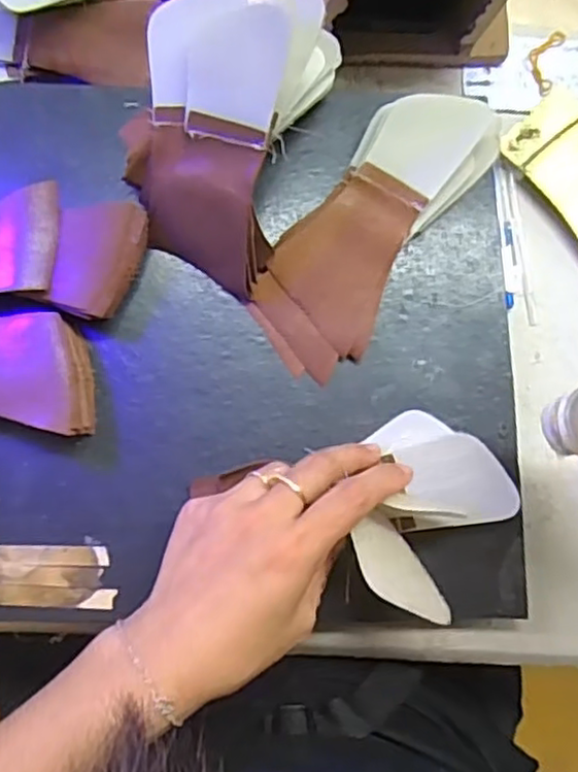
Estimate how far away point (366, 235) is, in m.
0.37
